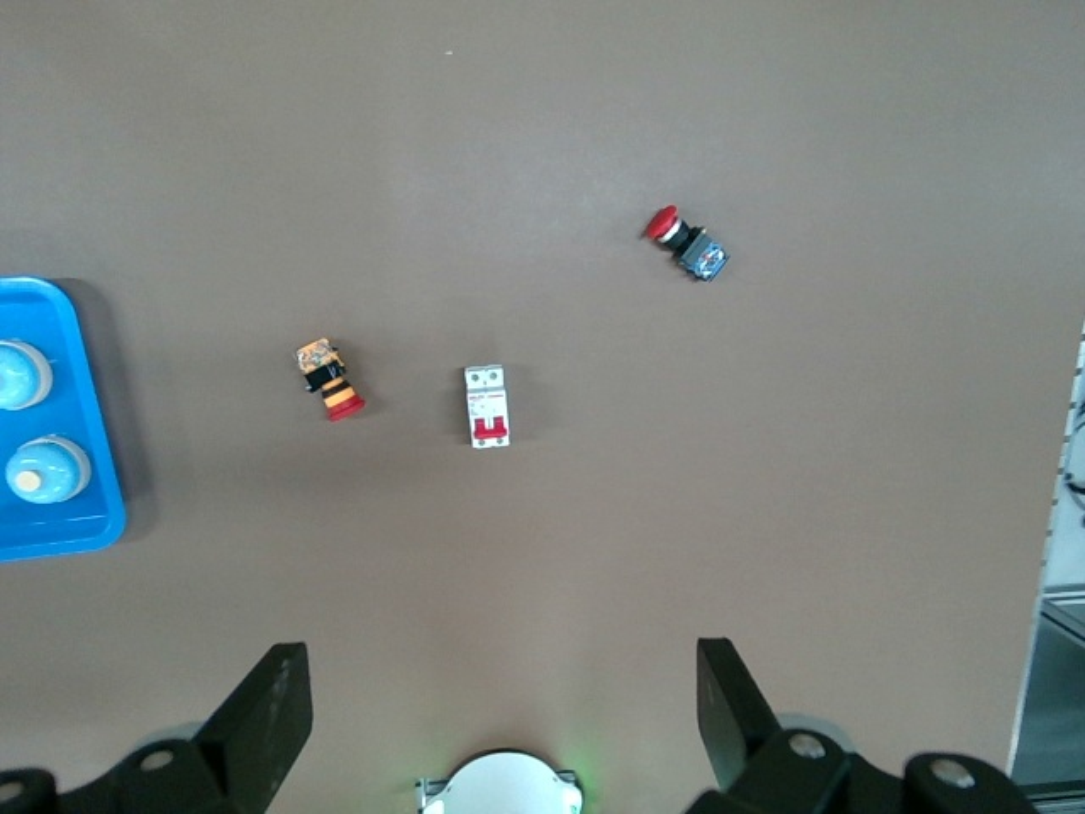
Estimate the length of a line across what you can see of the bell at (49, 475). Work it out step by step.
Actual span ≈ 6.2 cm
Opposite edges: (42, 438), (55, 503)
Span in pixels = sqrt((55 - 42)^2 + (503 - 438)^2) = 66 px
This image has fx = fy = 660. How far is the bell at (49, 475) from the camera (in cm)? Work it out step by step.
Depth = focal length * actual span / span in pixels = 660 * 6.2 / 66 = 62.0 cm
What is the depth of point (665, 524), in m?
0.729
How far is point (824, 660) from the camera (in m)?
0.794
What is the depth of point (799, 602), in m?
0.771
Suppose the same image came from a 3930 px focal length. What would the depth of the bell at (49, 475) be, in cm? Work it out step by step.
Depth = focal length * actual span / span in pixels = 3930 * 6.2 / 66 = 369.2 cm
